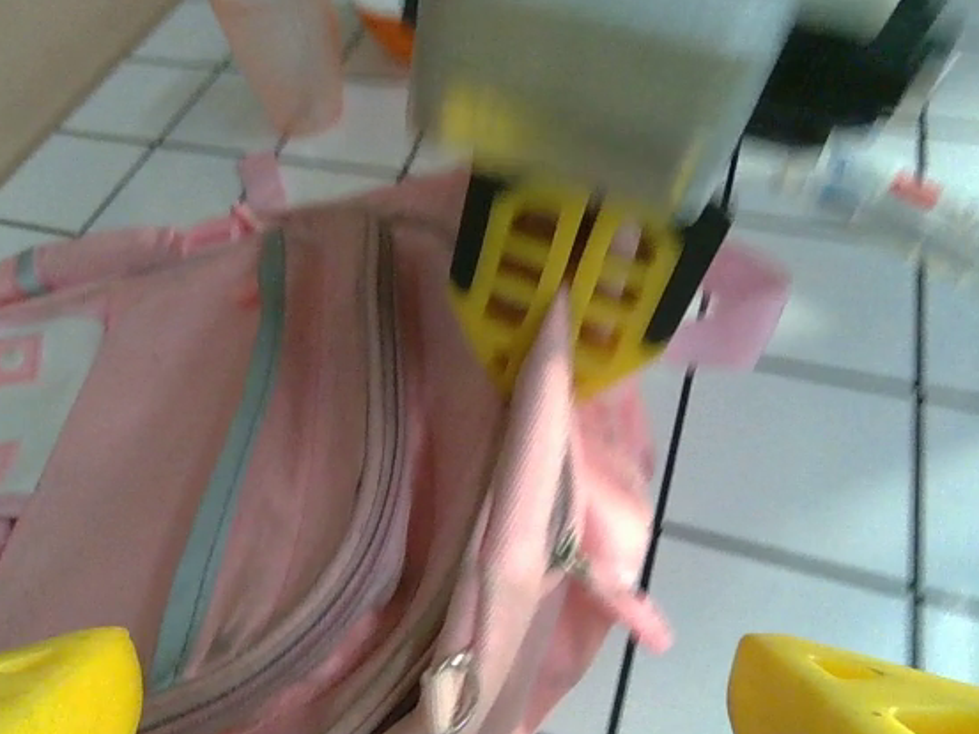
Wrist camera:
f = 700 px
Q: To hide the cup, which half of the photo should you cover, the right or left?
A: left
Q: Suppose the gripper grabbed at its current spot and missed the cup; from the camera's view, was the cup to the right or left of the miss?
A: left
